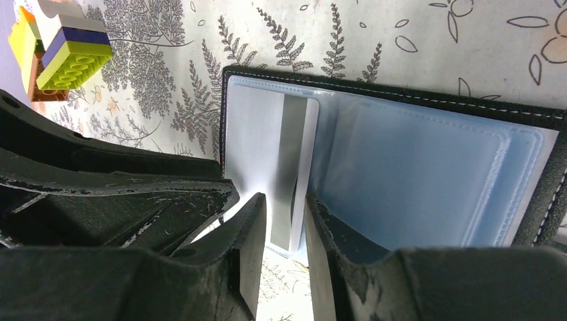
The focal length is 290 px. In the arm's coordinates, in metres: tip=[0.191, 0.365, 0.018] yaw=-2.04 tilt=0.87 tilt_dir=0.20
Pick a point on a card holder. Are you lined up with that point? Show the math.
Card holder: pixel (438, 170)
Going straight down, the gripper lands at: (291, 196)
Offset right in the image ~ 0.069 m
Offset up in the image ~ 0.024 m
Image right, in the arm's axes = (cos(yaw), sin(yaw)) = (cos(-2.04), sin(-2.04)) = (-0.452, -0.892)
Image up, in the arm's axes = (-sin(yaw), cos(yaw)) = (0.892, -0.452)
Move = offset right * image right + offset up * image up = 0.069 * (-0.452, -0.892) + 0.024 * (0.892, -0.452) = (-0.010, -0.072) m
New position = tip + move = (0.191, 0.365) + (-0.010, -0.072) = (0.181, 0.293) m
Distance to move = sqrt((-0.010)**2 + (-0.072)**2) = 0.073 m
Lined up (within 0.02 m)? 0.073 >= 0.02, so no
